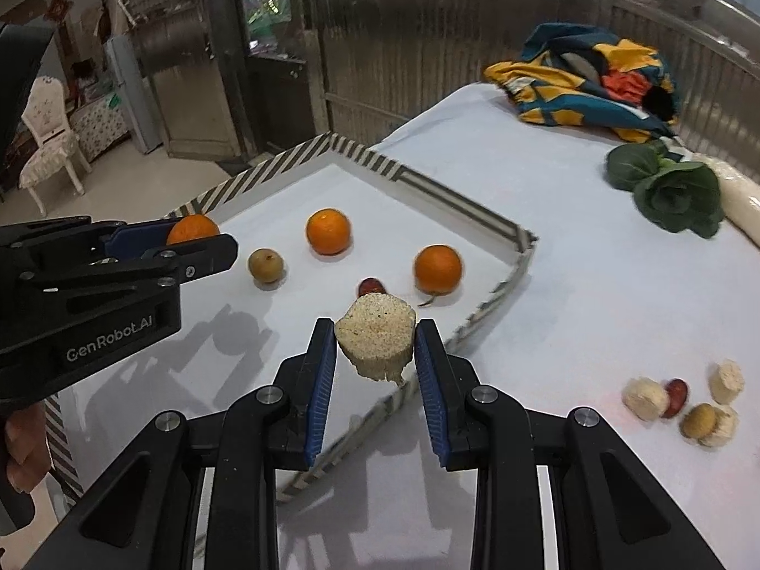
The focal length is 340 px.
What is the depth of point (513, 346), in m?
0.192
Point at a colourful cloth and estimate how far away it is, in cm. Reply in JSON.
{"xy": [586, 84], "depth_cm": 36.1}
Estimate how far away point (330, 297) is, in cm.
22.8
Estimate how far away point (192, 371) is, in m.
0.188
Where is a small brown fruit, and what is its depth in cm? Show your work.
Location: (266, 265)
Opposite edges: (265, 249), (265, 283)
Apparent span = 283 - 249 = 34 px
Actual span ≈ 2.4 cm
Distance from the camera = focal length · actual span / apparent span = 340 · 2.4 / 34 = 24.0 cm
